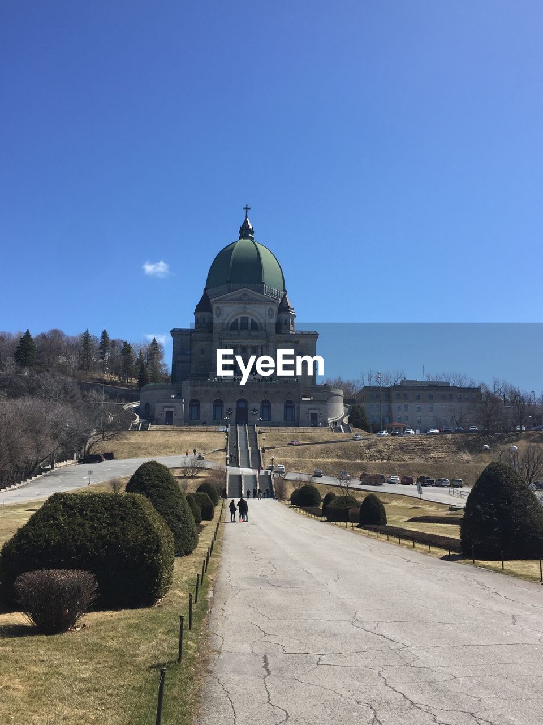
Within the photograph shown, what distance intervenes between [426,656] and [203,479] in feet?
153

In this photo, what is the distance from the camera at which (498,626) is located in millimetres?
10555

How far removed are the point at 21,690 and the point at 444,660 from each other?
5.91 meters

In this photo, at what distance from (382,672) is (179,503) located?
10.8 meters

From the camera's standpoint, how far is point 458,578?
15.7 meters

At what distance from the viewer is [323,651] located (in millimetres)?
9023

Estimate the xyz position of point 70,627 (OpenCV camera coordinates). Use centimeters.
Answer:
(-350, 462, 991)

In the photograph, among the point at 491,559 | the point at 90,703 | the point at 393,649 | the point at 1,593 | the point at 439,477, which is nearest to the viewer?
the point at 90,703

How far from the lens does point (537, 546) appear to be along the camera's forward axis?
18750 mm

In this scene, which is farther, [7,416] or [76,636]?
[7,416]

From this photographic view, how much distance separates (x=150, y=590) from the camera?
11656 mm

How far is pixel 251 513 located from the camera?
3919 centimetres

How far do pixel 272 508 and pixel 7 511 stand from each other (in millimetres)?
19415

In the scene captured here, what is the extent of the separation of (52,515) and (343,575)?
26.9 feet

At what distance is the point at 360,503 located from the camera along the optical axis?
43094 millimetres

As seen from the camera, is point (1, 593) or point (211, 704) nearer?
point (211, 704)

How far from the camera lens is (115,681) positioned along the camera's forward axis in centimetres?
754

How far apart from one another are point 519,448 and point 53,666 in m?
76.9

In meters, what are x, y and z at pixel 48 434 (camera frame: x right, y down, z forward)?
(-23.06, 7.45, 58.62)

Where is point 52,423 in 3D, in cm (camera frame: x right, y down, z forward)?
(-2406, 667, 6228)

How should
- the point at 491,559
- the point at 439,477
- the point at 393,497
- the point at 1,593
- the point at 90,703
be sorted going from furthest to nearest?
the point at 439,477 → the point at 393,497 → the point at 491,559 → the point at 1,593 → the point at 90,703

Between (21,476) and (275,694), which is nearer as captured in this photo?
(275,694)

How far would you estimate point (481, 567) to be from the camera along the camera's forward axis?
57.4 feet
